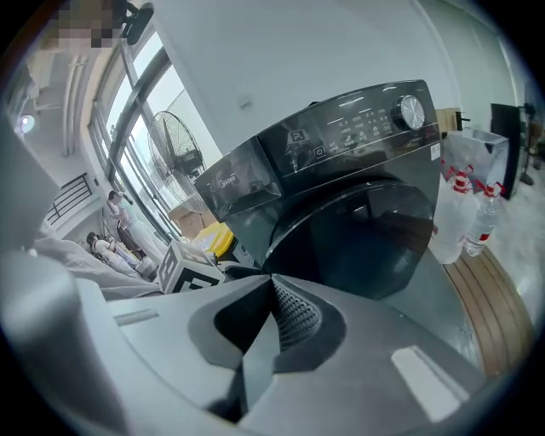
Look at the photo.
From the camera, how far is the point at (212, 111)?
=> Roughly 83.1 cm
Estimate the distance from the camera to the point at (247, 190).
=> Roughly 27.4 cm
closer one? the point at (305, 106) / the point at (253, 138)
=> The point at (253, 138)
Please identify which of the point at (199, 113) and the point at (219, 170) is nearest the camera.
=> The point at (219, 170)
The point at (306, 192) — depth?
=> Roughly 25.7 cm
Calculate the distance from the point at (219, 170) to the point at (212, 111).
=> Roughly 101.0 cm
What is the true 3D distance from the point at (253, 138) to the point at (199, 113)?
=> Roughly 111.7 cm
